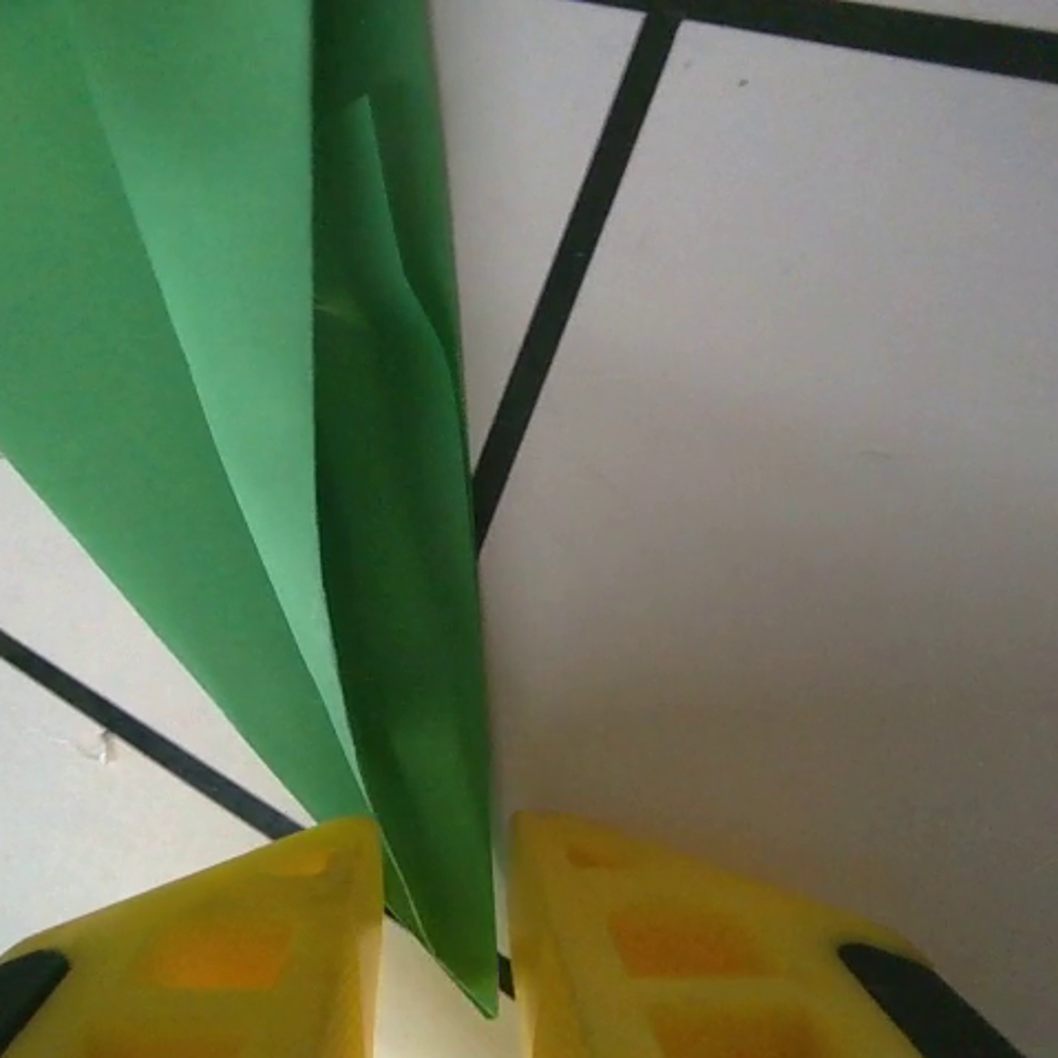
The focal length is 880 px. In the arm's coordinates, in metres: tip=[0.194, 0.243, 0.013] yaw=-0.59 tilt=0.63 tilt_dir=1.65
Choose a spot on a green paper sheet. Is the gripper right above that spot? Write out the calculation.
Green paper sheet: pixel (149, 221)
Where the gripper would land: (444, 861)
Offset right in the picture ≈ -0.035 m
Offset up in the picture ≈ 0.073 m
Picture right, in the arm's axes = (cos(yaw), sin(yaw)) = (cos(-0.59), sin(-0.59)) = (0.831, -0.556)
Picture up, in the arm's axes = (-sin(yaw), cos(yaw)) = (0.556, 0.831)
Move = offset right × picture right + offset up × picture up = -0.035 × (0.831, -0.556) + 0.073 × (0.556, 0.831) = (0.012, 0.080) m
Goal = tip + move = (0.194, 0.243) + (0.012, 0.080) = (0.206, 0.323) m
Distance to move = √(0.012² + 0.080²) = 0.081 m
Lined up (within 0.02 m)? 0.081 ≥ 0.02, so no
